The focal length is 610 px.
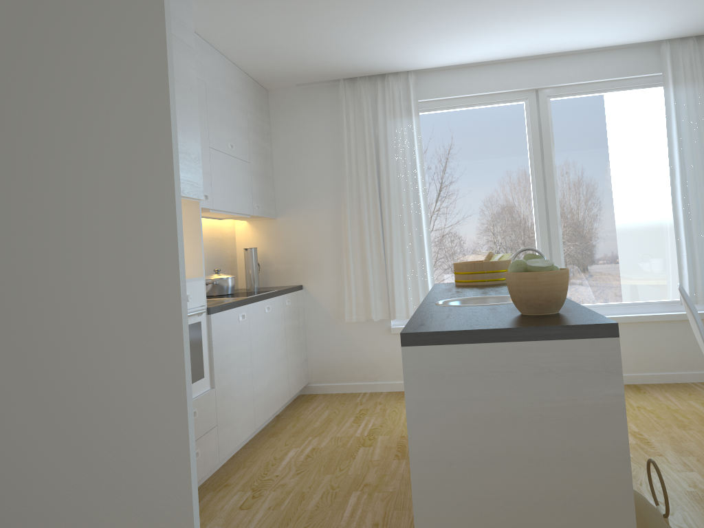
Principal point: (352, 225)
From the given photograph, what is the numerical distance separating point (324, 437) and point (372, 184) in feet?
7.05

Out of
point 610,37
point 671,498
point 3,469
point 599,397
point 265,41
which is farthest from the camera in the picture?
point 610,37

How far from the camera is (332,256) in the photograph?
17.4 feet

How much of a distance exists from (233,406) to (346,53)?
2.66m

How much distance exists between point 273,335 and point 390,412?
1.03 m

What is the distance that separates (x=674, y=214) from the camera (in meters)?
4.82

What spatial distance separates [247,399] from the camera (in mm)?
3823

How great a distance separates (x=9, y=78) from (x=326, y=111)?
4435 millimetres

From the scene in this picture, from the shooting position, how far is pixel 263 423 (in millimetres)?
4352

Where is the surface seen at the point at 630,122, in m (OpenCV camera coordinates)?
(2.29, -0.85, 5.00)

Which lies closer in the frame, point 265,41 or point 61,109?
point 61,109

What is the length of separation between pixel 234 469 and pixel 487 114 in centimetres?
344

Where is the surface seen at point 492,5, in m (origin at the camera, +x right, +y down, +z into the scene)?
(0.89, -1.40, 3.87)

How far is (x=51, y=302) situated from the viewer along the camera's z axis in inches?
38.6

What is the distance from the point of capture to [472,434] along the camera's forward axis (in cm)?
172

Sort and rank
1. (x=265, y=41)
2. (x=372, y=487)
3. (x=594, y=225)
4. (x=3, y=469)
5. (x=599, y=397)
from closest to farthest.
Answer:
1. (x=3, y=469)
2. (x=599, y=397)
3. (x=372, y=487)
4. (x=265, y=41)
5. (x=594, y=225)

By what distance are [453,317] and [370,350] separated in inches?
129

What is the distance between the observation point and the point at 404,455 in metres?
3.54

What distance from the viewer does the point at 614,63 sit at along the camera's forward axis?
496 centimetres

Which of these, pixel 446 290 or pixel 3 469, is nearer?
pixel 3 469

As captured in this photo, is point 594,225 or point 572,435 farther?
point 594,225

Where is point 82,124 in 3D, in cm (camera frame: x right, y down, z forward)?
(-43, -16, 98)

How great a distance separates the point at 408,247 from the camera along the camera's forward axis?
5.10 m
